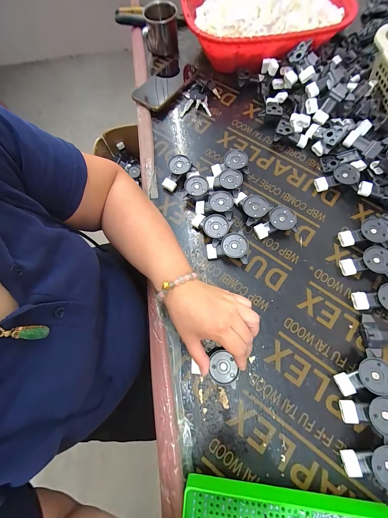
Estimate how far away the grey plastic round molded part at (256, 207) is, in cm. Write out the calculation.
Edge pixels: (240, 192), (259, 220)
Real size: about 6.1 cm
Apparent size = sqrt((259 - 240)^2 + (220 - 192)^2) = 34 px
Focal length: about 220 px
Distance = focal length * real size / apparent size = 220 * 6.1 / 34 = 39.5 cm
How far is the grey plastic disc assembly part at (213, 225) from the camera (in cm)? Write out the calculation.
Edge pixels: (191, 224), (230, 227)
Real size: about 6.9 cm
Apparent size = sqrt((230 - 191)^2 + (227 - 224)^2) = 39 px
Distance = focal length * real size / apparent size = 220 * 6.9 / 39 = 38.9 cm
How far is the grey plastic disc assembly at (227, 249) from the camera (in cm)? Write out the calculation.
Edge pixels: (206, 248), (248, 248)
Real size: about 7.2 cm
Apparent size = 248 - 206 = 42 px
Distance = focal length * real size / apparent size = 220 * 7.2 / 42 = 37.7 cm
